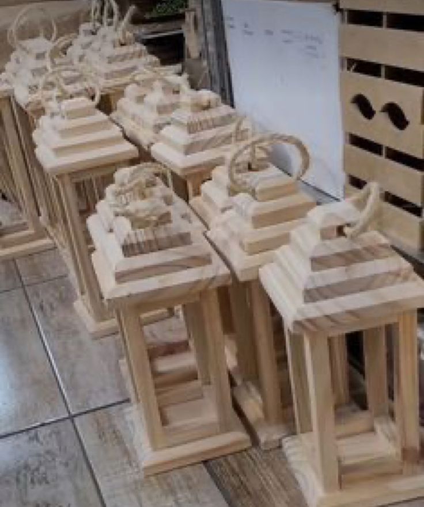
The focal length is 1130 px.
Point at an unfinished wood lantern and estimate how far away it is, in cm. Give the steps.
Position in the image: (249, 300)
Edges: (258, 136), (265, 447)
Apparent span = sqrt((265 - 258)**2 + (447 - 136)**2) = 311 px
Physical span ~ 41.5 cm
Depth = focal length * physical span / apparent span = 1130 * 41.5 / 311 = 150.8 cm
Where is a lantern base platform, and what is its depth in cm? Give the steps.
Position in the image: (184, 450)
Edges: (135, 449), (250, 445)
Apparent span = sqrt((250 - 135)**2 + (449 - 445)**2) = 115 px
Physical span ~ 15.9 cm
Depth = focal length * physical span / apparent span = 1130 * 15.9 / 115 = 156.2 cm
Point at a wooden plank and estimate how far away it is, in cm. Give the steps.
Position in the image: (322, 411)
Edges: (315, 335), (330, 491)
Apparent span = sqrt((330 - 315)**2 + (491 - 335)**2) = 157 px
Physical span ~ 19.3 cm
Depth = focal length * physical span / apparent span = 1130 * 19.3 / 157 = 138.9 cm
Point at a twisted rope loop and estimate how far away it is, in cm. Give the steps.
Position in the image: (253, 148)
Edges: (228, 173), (302, 143)
Apparent span = sqrt((302 - 228)**2 + (173 - 143)**2) = 80 px
Physical span ~ 10.5 cm
Depth = focal length * physical span / apparent span = 1130 * 10.5 / 80 = 148.3 cm
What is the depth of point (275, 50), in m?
1.852
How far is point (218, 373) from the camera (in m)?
1.540
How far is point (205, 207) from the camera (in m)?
1.638
